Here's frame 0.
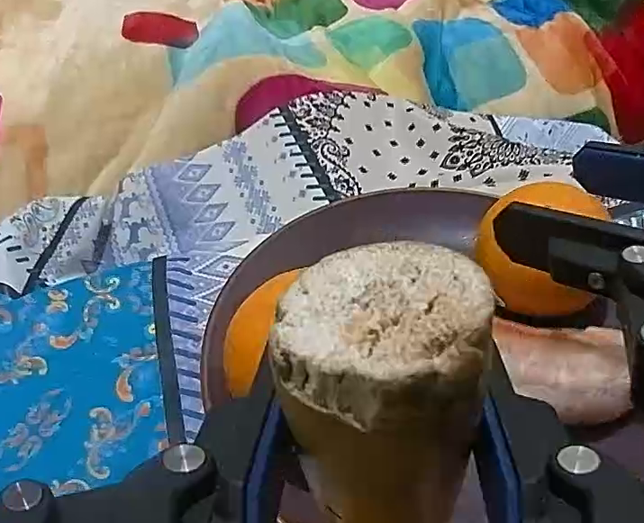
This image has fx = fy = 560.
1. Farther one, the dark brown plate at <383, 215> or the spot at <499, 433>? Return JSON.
{"result": "dark brown plate at <383, 215>"}
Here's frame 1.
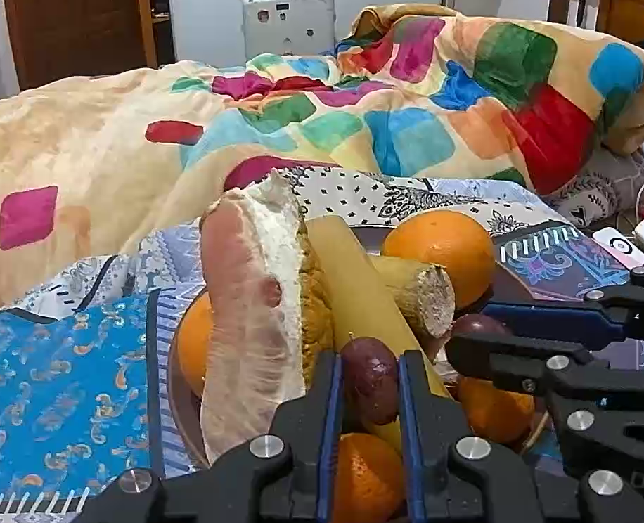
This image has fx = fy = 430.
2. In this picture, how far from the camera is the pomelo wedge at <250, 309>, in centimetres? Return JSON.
{"result_cm": 14.0}
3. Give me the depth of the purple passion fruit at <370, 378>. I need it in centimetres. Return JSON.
{"result_cm": 11.5}
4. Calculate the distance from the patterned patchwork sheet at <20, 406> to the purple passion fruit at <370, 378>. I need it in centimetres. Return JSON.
{"result_cm": 22.5}
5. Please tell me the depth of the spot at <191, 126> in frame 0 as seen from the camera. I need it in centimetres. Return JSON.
{"result_cm": 40.6}
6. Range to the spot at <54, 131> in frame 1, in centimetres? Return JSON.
{"result_cm": 55.6}
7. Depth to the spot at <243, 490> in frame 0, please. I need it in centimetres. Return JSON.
{"result_cm": 7.8}
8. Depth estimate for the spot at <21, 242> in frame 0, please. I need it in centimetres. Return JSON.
{"result_cm": 34.5}
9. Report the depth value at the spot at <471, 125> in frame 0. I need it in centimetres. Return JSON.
{"result_cm": 46.3}
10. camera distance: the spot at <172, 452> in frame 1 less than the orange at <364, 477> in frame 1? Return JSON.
{"result": false}
